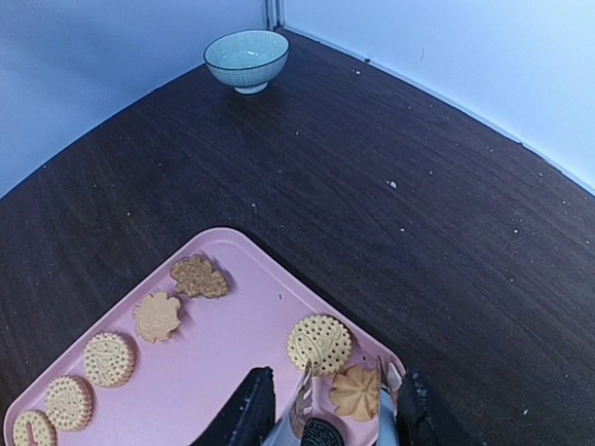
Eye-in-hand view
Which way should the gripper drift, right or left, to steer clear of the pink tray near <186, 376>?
right
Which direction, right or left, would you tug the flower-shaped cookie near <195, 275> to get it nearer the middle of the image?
right
